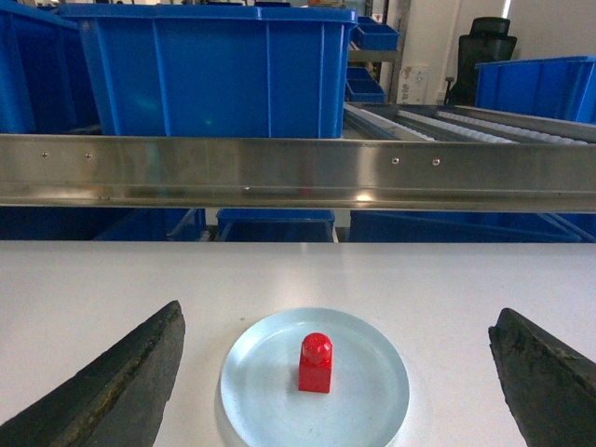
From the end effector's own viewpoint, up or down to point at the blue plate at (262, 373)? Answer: Down
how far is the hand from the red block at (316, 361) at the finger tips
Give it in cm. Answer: 26.1 centimeters
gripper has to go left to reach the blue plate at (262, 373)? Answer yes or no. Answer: Yes
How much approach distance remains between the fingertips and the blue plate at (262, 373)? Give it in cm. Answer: 17.4 centimeters
